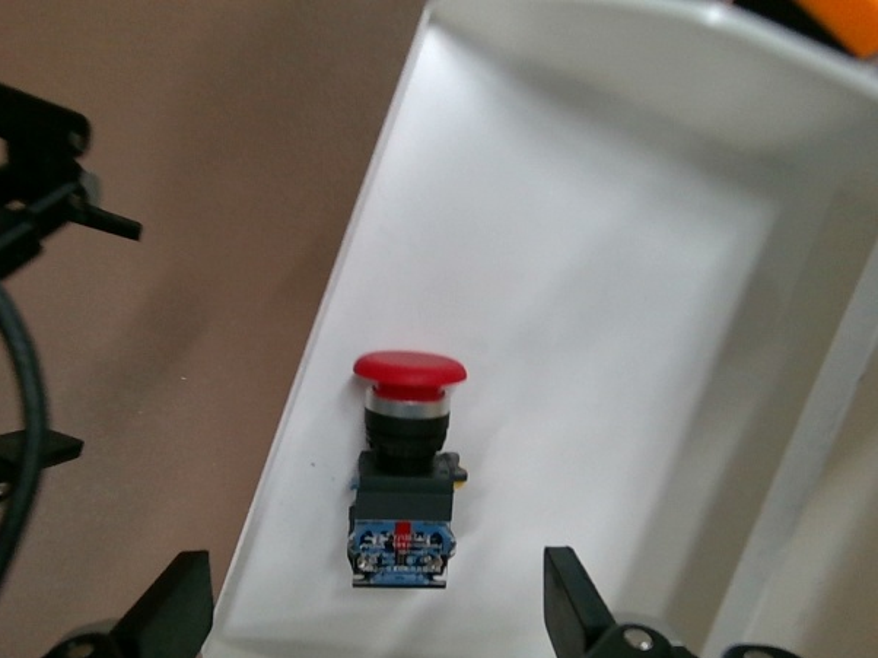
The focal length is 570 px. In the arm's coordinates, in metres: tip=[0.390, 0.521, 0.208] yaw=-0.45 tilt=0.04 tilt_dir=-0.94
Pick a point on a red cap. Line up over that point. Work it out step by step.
Red cap: pixel (406, 375)
Going straight down, the gripper lands at: (379, 526)
Offset right in the picture ≈ 0.010 m
Offset up in the picture ≈ 0.049 m
Picture right, in the arm's axes = (cos(yaw), sin(yaw)) = (cos(-0.45), sin(-0.45)) = (0.900, -0.435)
Picture up, in the arm's axes = (-sin(yaw), cos(yaw)) = (0.435, 0.900)
Move = offset right × picture right + offset up × picture up = 0.010 × (0.900, -0.435) + 0.049 × (0.435, 0.900) = (0.030, 0.040) m
New position = tip + move = (0.390, 0.521) + (0.030, 0.040) = (0.420, 0.561) m
Length of the move = √(0.030² + 0.040²) = 0.050 m
Lined up to begin with (within 0.02 m)? 0.050 ≥ 0.02, so no
